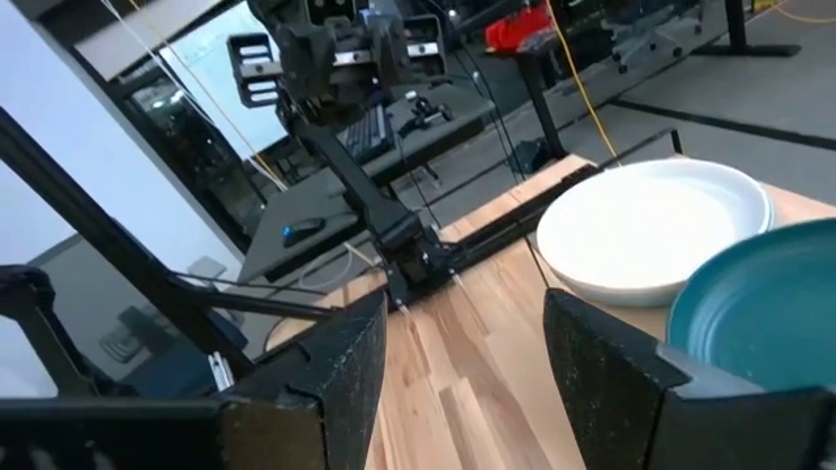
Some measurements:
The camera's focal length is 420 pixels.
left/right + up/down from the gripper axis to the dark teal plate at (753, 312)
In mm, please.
right 211 mm; down 92 mm
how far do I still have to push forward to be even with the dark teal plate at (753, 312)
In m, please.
0.152 m
